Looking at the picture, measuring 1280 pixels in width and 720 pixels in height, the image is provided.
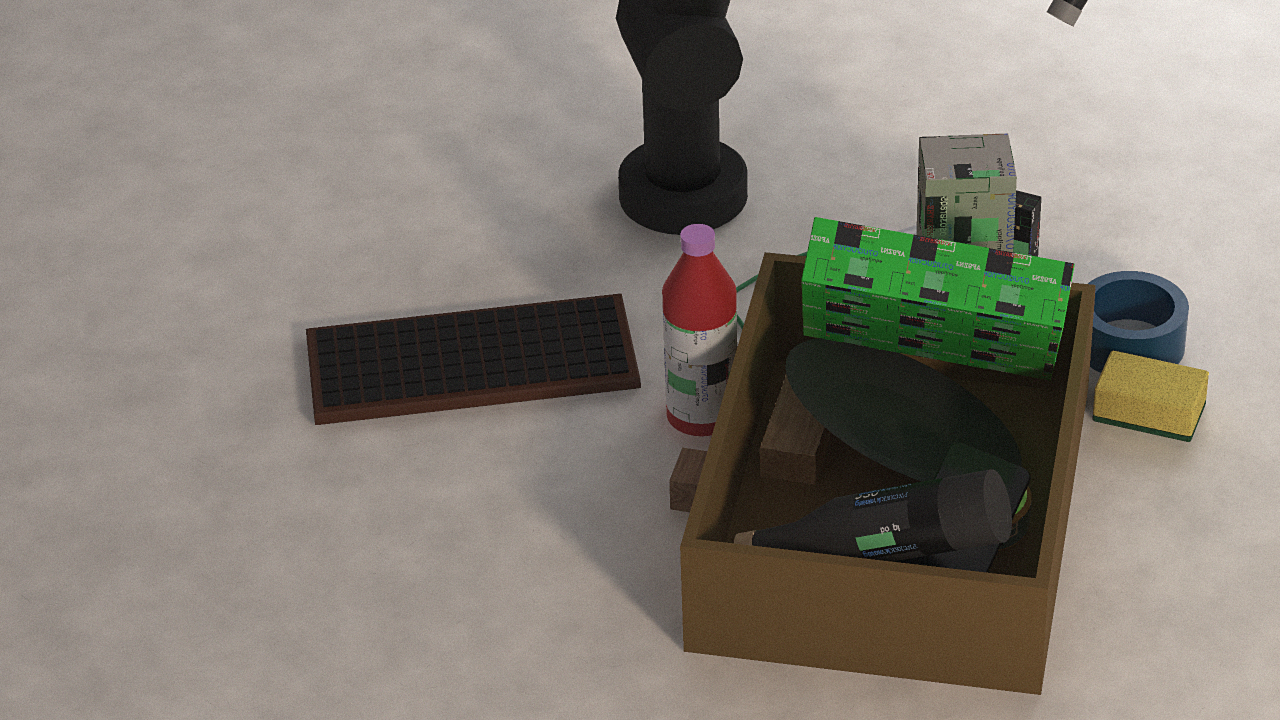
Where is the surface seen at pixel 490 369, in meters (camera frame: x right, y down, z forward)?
(-0.138, 0.009, 2.985)

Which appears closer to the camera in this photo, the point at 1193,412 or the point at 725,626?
the point at 725,626

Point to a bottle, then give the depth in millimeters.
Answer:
(698, 333), 2852 millimeters

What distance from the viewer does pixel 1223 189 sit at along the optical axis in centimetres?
319.2

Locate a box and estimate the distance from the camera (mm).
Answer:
(934, 298), 2721 mm

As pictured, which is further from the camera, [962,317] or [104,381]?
[104,381]

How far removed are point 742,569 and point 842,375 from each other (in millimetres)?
292

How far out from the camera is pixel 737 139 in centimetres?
328.4

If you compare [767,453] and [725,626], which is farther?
[767,453]

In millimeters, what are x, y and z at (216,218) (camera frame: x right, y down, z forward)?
(-420, -140, 3208)

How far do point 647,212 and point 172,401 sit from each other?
1.652 feet

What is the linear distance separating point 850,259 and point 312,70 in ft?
2.882

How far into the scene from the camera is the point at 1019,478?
8.977 feet

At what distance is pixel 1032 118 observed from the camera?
3296 mm

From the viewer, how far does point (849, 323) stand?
2.825m

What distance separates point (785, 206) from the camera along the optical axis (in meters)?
3.193

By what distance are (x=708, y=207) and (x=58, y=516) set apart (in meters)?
0.705

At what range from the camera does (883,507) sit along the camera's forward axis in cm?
262.7

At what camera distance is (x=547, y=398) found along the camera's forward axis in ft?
9.754
